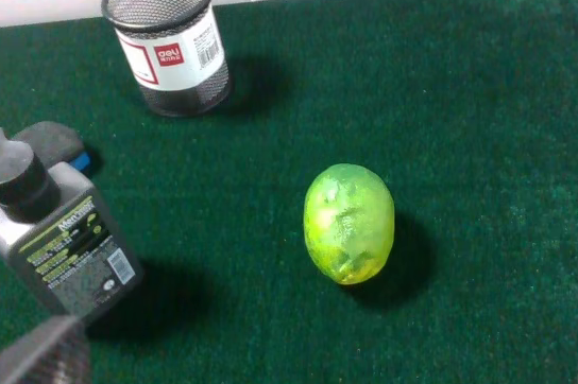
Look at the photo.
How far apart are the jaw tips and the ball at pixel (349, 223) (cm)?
27.4 centimetres
